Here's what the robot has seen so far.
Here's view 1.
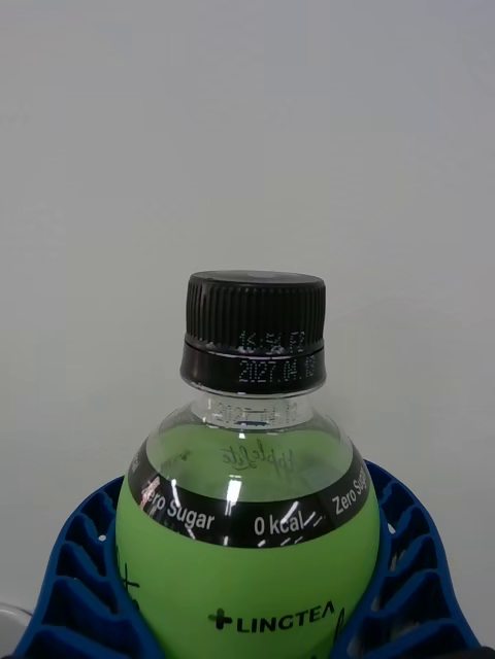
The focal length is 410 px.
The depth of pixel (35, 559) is 0.256 metres.
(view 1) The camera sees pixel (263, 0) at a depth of 0.229 metres.
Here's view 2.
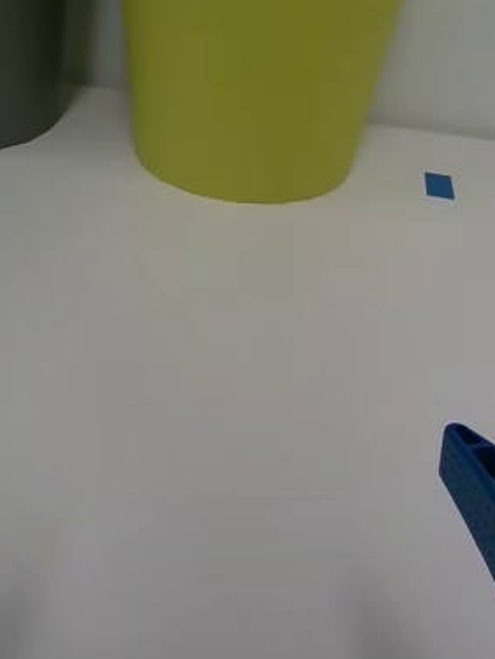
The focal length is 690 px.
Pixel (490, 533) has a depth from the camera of 0.135 metres.
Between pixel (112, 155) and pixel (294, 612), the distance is 0.337 metres.
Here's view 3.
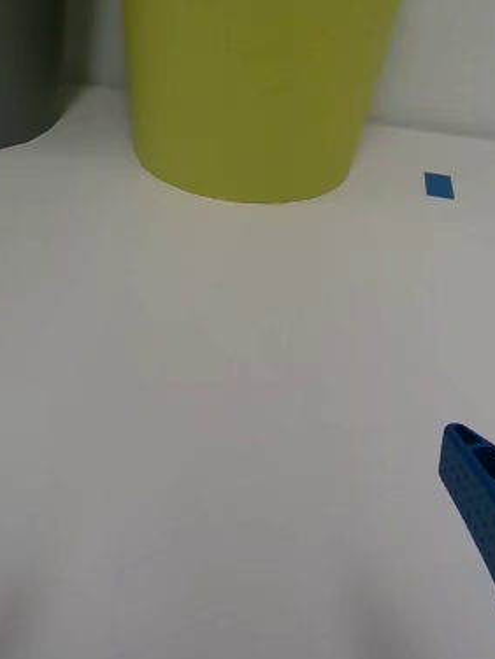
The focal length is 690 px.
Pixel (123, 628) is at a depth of 0.218 metres.
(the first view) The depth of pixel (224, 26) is 0.230 metres.
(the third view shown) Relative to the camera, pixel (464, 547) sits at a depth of 0.255 metres.
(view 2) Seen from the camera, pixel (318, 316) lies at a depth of 0.351 metres.
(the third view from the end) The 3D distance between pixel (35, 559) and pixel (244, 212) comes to 0.254 metres.
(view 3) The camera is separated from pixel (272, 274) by 0.376 metres.
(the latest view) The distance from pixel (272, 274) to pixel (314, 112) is 0.106 metres.
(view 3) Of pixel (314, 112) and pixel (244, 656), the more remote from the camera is pixel (314, 112).
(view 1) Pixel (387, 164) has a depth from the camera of 0.225 metres.
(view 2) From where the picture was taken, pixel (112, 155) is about 0.469 metres away.
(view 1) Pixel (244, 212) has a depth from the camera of 0.232 metres.
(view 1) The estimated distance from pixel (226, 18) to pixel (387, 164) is 0.125 metres.
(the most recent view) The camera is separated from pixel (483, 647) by 0.228 metres.
